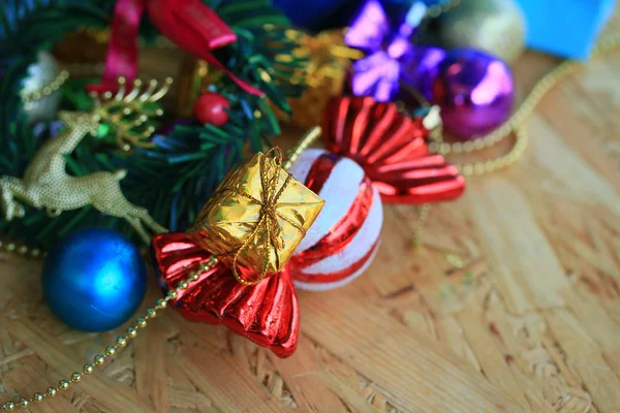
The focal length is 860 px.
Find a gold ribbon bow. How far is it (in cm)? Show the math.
Pixel: (266, 214)
Opposite edges: (253, 284), (277, 147)
Span in the image = sqrt((277 - 253)^2 + (284 - 147)^2) = 139 px
Actual span ≈ 3.8 cm
Depth = focal length * actual span / span in the image = 860 * 3.8 / 139 = 23.5 cm
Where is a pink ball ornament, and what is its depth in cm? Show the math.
Pixel: (336, 222)
Opposite edges: (332, 288), (340, 156)
Span in the image = sqrt((340 - 332)^2 + (288 - 156)^2) = 132 px
Actual span ≈ 4.0 cm
Depth = focal length * actual span / span in the image = 860 * 4.0 / 132 = 26.1 cm
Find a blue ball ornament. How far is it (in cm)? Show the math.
Pixel: (94, 279)
Opposite edges: (43, 292), (145, 266)
Span in the image = sqrt((145 - 43)^2 + (292 - 266)^2) = 105 px
Actual span ≈ 3.0 cm
Depth = focal length * actual span / span in the image = 860 * 3.0 / 105 = 24.6 cm
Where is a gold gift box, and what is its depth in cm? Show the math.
Pixel: (248, 212)
Opposite edges: (205, 248), (305, 186)
Span in the image = sqrt((305 - 205)^2 + (248 - 186)^2) = 118 px
Actual span ≈ 3.2 cm
Depth = focal length * actual span / span in the image = 860 * 3.2 / 118 = 23.3 cm
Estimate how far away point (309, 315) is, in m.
0.275
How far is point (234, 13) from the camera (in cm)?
30.0
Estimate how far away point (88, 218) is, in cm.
27.7
